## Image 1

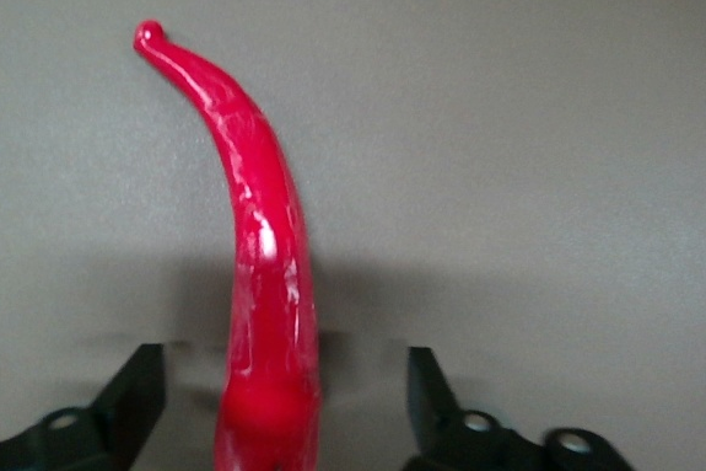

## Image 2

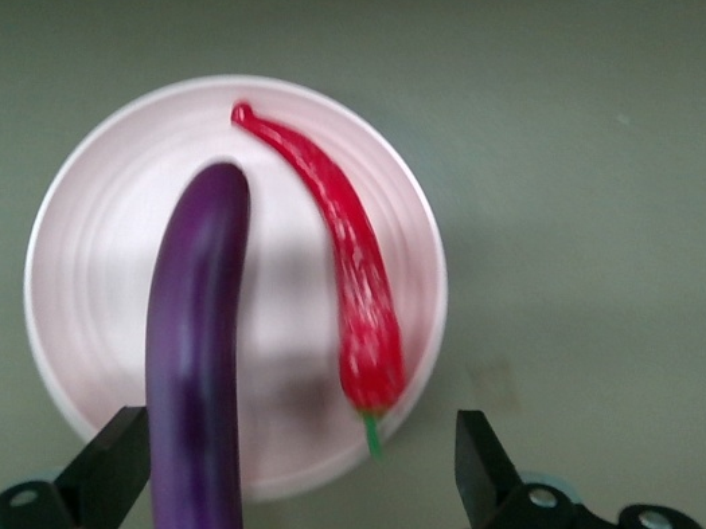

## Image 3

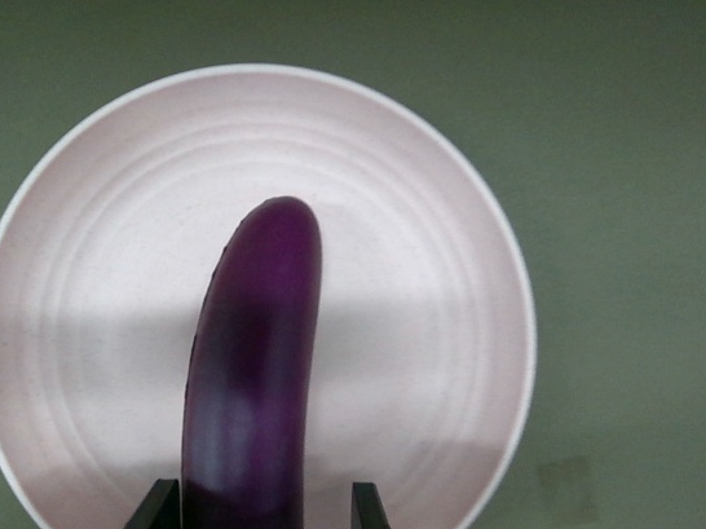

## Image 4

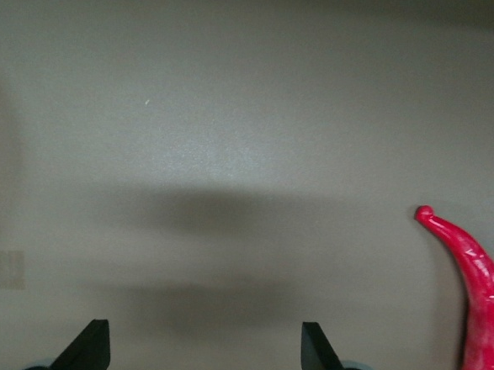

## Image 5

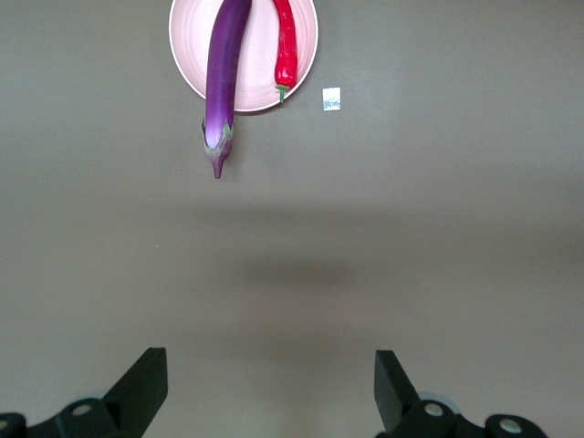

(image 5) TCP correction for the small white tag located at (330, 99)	6cm to the right, 21cm up.
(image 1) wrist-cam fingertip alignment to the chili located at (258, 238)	1cm to the left, 5cm up.
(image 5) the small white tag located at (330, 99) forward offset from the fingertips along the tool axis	36cm.
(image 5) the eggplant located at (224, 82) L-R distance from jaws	8cm to the left.
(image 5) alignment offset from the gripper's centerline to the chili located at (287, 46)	0cm to the right, 27cm up.
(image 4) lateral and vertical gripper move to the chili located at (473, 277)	19cm to the right, 0cm up.
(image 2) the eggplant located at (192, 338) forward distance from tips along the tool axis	6cm.
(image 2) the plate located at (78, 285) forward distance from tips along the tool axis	10cm.
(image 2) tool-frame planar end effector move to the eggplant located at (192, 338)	5cm to the left, 1cm up.
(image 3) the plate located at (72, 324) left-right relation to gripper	Left.
